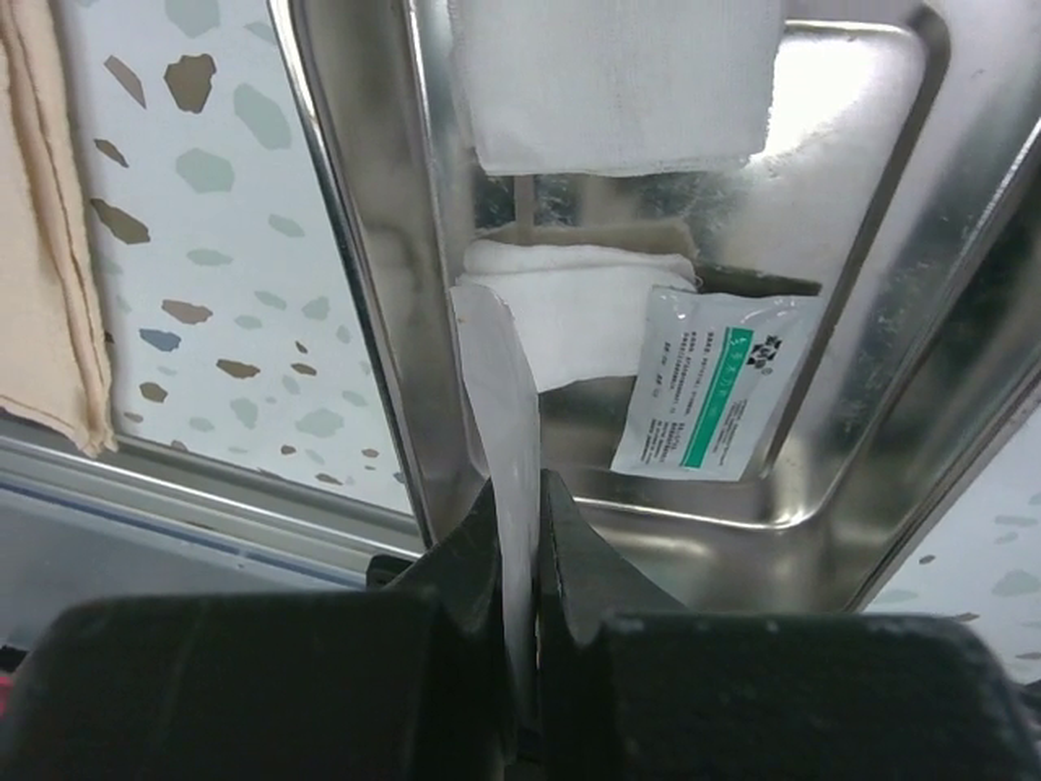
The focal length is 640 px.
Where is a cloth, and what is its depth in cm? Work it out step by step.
Position in the image: (623, 88)
Edges: (456, 87), (771, 87)
Apparent size = 771 - 456 = 315 px
Real size ~ 6.9 cm
Distance from the camera = focal length * real size / apparent size = 640 * 6.9 / 315 = 14.0 cm
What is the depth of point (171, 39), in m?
0.162
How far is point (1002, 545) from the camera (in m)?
0.251
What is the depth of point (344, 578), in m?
0.396
